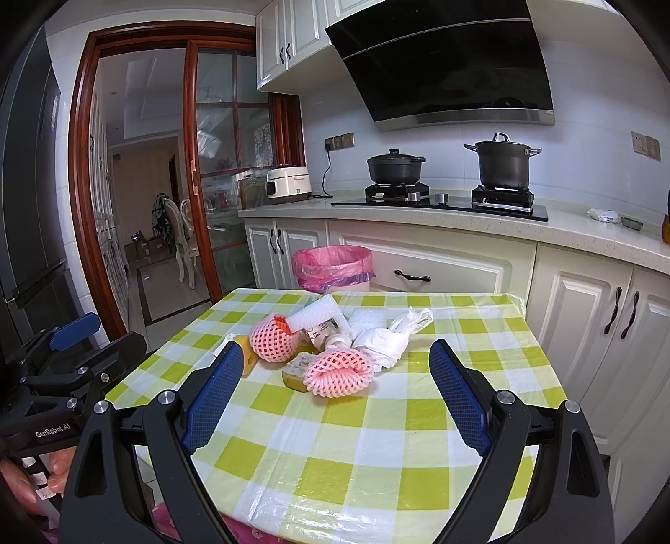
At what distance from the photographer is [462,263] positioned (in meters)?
0.657

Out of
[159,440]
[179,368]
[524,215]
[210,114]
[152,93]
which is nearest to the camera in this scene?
[159,440]

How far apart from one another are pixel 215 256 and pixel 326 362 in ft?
4.969

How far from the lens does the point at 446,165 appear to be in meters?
1.109

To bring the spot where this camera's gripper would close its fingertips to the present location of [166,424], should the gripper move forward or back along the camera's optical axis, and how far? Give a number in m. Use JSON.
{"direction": "back", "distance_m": 0.070}

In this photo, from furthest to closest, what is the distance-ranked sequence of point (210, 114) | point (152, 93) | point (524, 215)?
point (152, 93), point (210, 114), point (524, 215)

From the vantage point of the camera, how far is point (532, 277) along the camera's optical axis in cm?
51.8

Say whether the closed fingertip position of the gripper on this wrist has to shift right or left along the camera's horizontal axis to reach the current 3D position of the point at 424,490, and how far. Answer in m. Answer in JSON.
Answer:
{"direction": "right", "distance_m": 0.094}

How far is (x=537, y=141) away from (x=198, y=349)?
1.405 metres

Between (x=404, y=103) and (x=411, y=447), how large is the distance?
127.8 cm

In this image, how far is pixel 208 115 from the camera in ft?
4.320

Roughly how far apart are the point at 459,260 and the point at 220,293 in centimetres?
148.6

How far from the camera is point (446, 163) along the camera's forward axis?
1.106 metres

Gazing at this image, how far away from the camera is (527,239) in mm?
500

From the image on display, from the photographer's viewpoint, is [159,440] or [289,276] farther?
[289,276]

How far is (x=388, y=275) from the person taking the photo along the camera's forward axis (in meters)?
0.863

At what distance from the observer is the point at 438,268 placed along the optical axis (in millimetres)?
719

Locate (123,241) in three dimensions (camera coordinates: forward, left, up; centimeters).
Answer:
(395.4, 440.6, 72.4)

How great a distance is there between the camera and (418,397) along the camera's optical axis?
1.088 ft

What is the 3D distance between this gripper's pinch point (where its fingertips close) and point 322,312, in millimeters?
277

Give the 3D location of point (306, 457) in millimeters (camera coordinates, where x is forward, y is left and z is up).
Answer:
(258, 36, -221)

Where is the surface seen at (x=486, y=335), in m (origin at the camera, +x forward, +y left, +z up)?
(0.441, -0.296, -0.117)

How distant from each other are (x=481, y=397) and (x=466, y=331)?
17.76 inches

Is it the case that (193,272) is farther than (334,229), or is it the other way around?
(193,272)

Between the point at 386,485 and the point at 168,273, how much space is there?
13.072ft

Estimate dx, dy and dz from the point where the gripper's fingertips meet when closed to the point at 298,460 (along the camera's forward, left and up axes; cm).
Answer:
(12.4, 4.8, -18.7)

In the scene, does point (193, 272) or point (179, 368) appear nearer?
point (179, 368)
